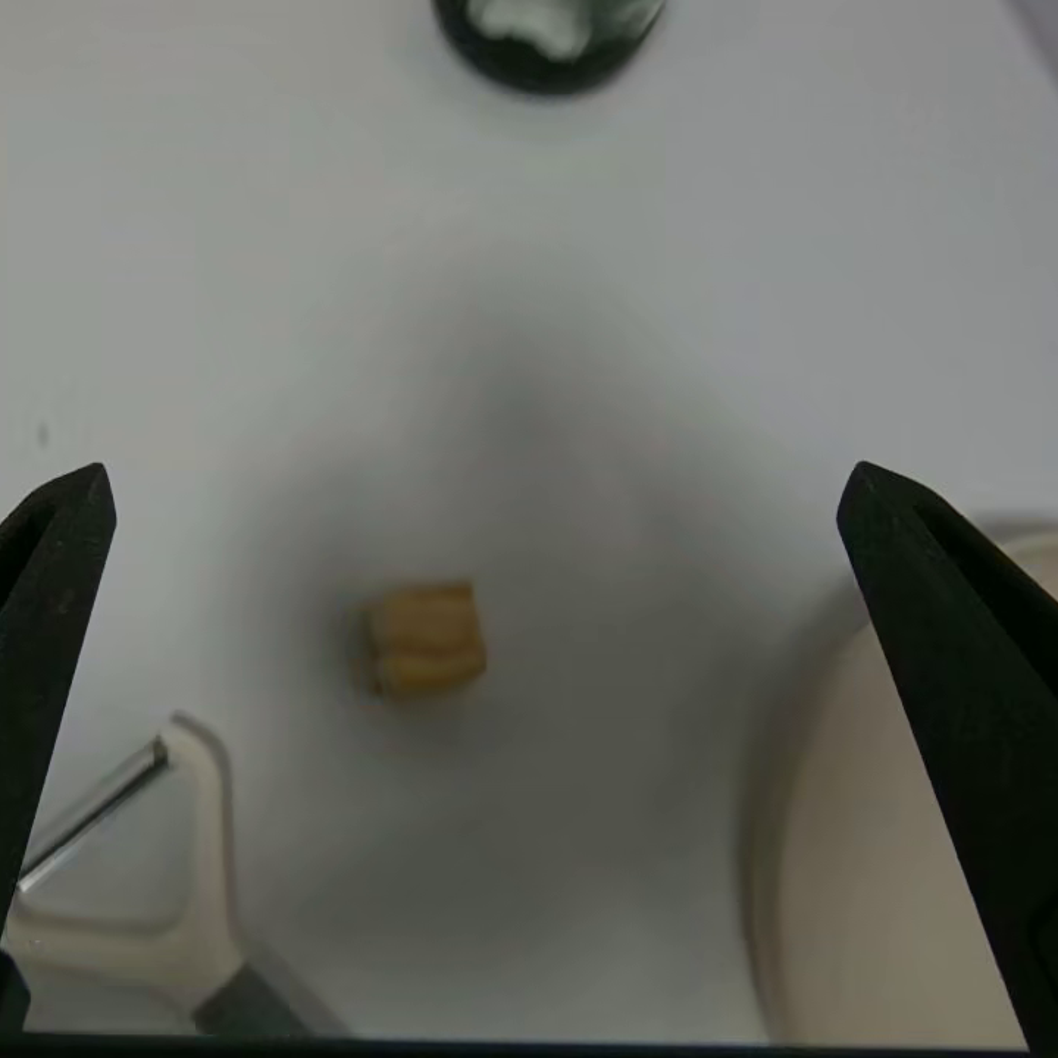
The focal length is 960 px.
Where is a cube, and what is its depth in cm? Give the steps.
Location: (423, 639)
Edges: (362, 649), (481, 631)
Span in the image = √((481 − 362)² + (649 − 631)²) = 120 px
Physical span ≈ 3.3 cm
Depth = focal length × physical span / span in the image = 960 × 3.3 / 120 = 26.4 cm
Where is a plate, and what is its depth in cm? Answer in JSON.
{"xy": [891, 825], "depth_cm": 28.3}
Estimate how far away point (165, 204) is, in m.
0.30
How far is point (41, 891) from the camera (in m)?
0.24
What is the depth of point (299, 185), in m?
0.32
